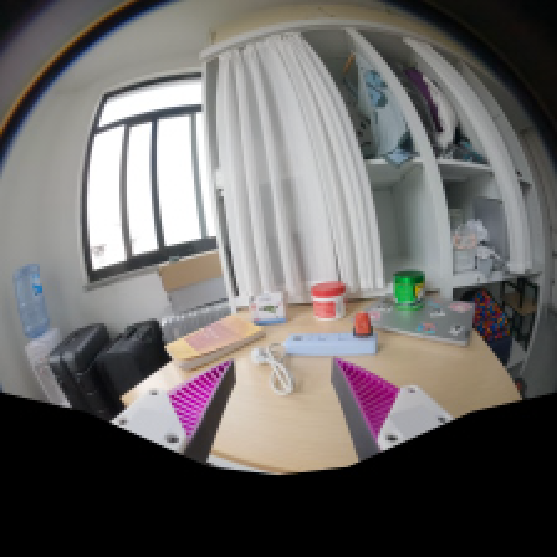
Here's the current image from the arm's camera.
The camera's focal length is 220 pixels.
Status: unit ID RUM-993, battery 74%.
> How far from the camera would you say the white power strip near (x=314, y=344) is (cm)? Format: JSON
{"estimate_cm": 41.2}
> Need depth of the spot near (x=428, y=324) from the camera. In cm, please. Format: JSON
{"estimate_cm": 38.4}
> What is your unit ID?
My unit ID is RUM-993.
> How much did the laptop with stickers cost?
I can't tell what the laptop cost from the photo.
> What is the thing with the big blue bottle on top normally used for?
Dispensing drinking water
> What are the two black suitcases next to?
The two black suitcases are on the floor next to the water dispenser.
> For this image, is the camera closer to the red container near (x=326, y=302) or not, when compared with the green cup near (x=409, y=287)? Format: JSON
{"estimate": false}
